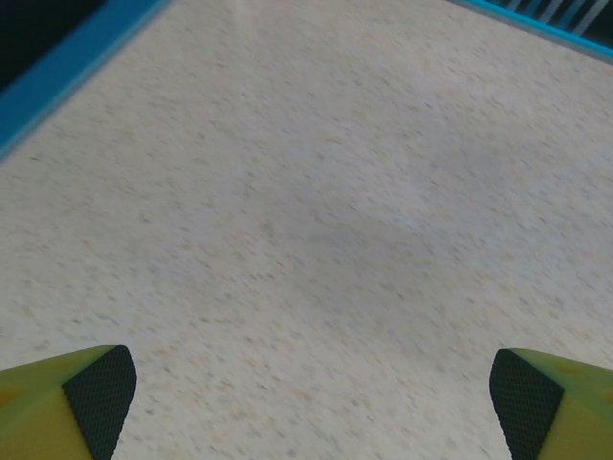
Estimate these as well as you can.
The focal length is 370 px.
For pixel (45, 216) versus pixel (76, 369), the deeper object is pixel (45, 216).
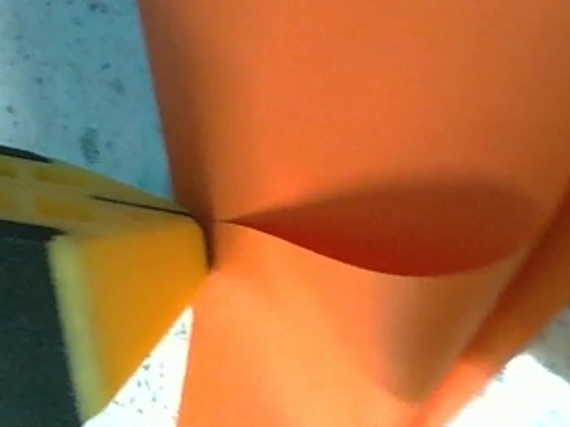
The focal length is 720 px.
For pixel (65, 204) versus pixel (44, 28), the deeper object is pixel (44, 28).
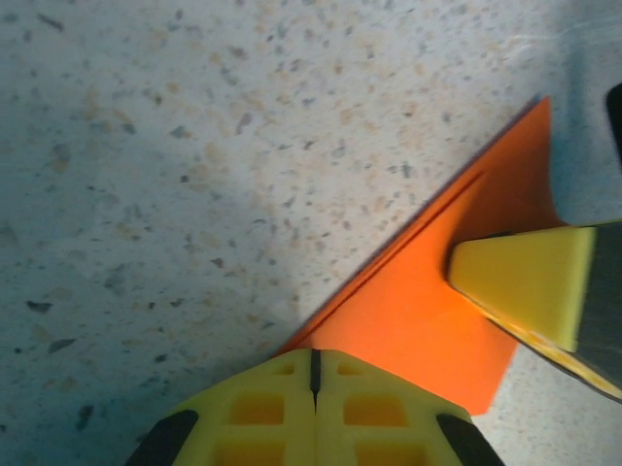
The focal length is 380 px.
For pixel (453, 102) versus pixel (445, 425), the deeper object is pixel (453, 102).
